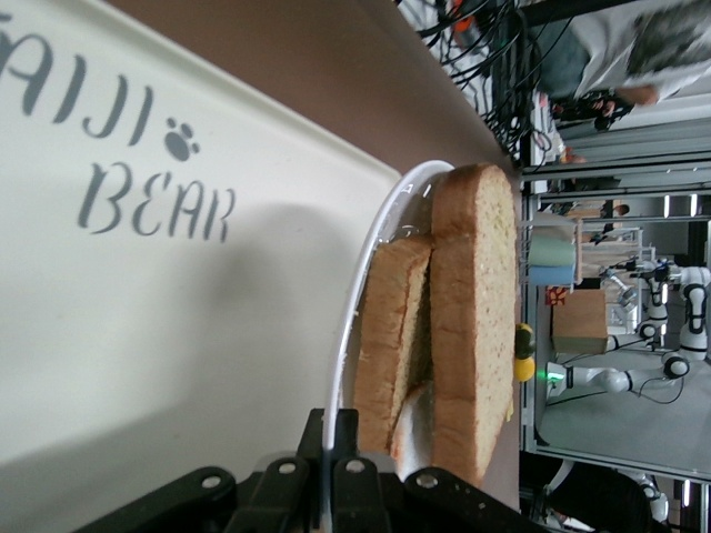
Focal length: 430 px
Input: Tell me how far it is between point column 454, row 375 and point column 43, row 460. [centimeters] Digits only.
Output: 15.4
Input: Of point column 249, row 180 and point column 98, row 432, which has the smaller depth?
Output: point column 98, row 432
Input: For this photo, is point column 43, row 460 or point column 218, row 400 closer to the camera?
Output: point column 43, row 460
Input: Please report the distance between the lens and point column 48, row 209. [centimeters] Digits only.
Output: 15.2
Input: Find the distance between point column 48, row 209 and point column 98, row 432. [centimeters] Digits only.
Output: 8.7
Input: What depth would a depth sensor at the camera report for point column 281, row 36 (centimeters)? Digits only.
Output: 27.0
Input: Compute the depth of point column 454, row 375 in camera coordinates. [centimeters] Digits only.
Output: 17.7
